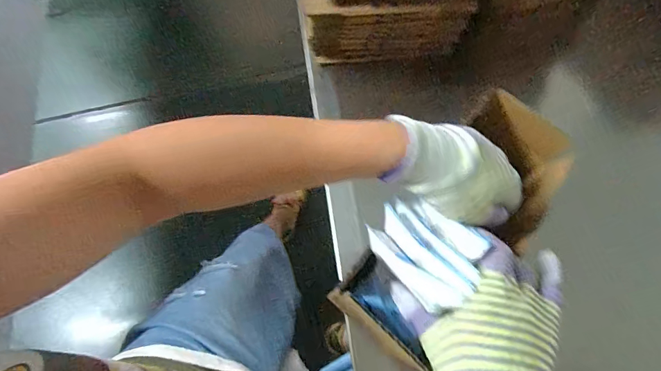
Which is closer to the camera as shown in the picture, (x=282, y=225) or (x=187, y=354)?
(x=187, y=354)

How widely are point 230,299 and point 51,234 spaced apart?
1.312ft

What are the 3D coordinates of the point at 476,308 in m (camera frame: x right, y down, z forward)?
(0.097, 0.082, 0.260)

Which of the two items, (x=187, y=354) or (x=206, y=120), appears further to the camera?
(x=187, y=354)

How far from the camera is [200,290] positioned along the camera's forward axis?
0.625m

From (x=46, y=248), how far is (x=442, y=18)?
1.662 feet

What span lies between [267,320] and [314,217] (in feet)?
1.861

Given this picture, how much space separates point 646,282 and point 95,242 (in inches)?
46.47

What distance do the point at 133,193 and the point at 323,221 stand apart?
0.928 m

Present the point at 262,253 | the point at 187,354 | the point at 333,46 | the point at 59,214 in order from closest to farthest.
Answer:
the point at 59,214 → the point at 187,354 → the point at 333,46 → the point at 262,253

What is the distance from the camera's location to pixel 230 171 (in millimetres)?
273

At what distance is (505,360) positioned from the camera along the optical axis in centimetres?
24.8

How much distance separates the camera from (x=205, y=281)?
658 mm

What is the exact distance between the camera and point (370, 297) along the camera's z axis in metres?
0.345

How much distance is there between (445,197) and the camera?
0.287 m

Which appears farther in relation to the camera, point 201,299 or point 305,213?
point 305,213

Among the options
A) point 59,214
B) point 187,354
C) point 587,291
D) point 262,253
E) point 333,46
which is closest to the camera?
point 59,214

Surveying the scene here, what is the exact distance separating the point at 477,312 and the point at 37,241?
289mm

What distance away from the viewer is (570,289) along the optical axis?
104.0cm

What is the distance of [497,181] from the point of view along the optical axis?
0.287m

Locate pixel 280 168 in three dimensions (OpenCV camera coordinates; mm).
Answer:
(-35, -12, 278)

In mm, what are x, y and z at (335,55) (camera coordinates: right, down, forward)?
(7, -203, 605)

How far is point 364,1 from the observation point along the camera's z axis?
478mm
